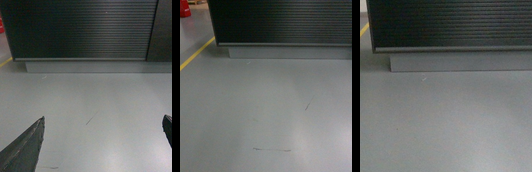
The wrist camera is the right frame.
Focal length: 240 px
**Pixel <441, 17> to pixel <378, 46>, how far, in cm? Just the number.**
40.6

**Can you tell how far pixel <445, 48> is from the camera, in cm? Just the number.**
141.9

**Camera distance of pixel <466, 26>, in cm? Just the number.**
138.0

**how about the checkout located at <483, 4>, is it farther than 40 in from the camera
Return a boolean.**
true

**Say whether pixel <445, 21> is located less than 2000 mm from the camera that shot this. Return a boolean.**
true

